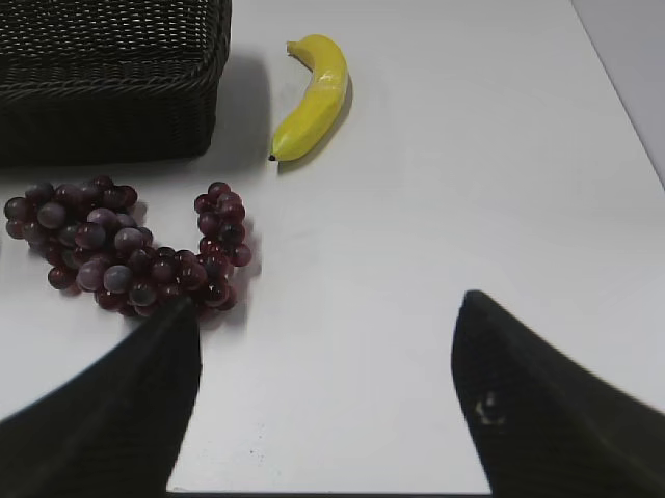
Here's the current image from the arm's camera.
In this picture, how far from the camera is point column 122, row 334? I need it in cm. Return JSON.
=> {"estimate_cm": 36.3}
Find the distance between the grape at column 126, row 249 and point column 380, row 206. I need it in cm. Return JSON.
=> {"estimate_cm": 20.3}
